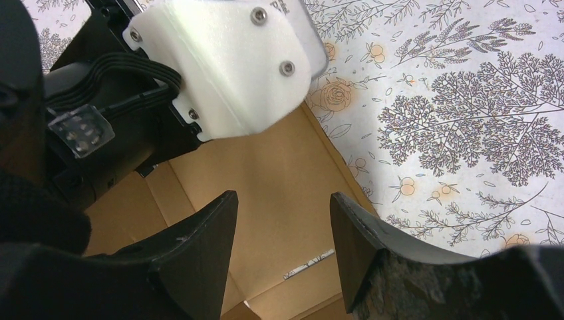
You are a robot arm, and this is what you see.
(1) Work out how far pixel x=366, y=55 is from the camera's viewpoint. (in cm) Digits only.
Solution: 24.9
(2) How far is pixel x=223, y=241 away from pixel x=244, y=71, in cm? Digits only.
Solution: 6.8
(3) distance from camera to pixel x=244, y=71, in cm? Digits only.
Solution: 10.7
(4) Which is nearer in depth, pixel x=356, y=61 or pixel x=223, y=241?
Solution: pixel x=223, y=241
(5) Pixel x=484, y=135 and pixel x=199, y=79: which of them is farther from the lens?
Solution: pixel x=484, y=135
(6) Give me the range from the camera to pixel x=441, y=87. (in cm) Digits only.
Solution: 23.8
(7) Distance, pixel x=484, y=135 to pixel x=366, y=55, in cm? Digits only.
Solution: 11.7
